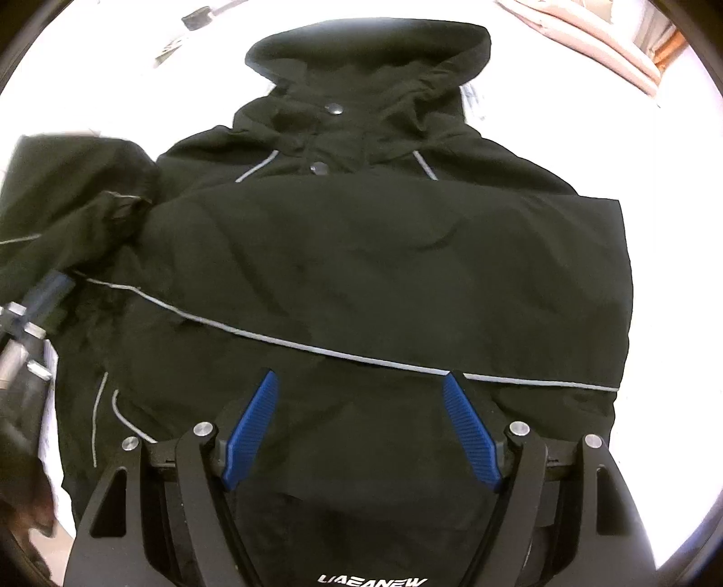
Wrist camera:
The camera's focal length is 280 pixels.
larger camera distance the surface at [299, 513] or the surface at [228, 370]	surface at [228, 370]
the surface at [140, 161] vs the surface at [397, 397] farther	surface at [140, 161]
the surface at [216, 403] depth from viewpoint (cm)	15.7
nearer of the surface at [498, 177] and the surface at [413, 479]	surface at [413, 479]
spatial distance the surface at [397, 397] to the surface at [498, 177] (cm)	17.7
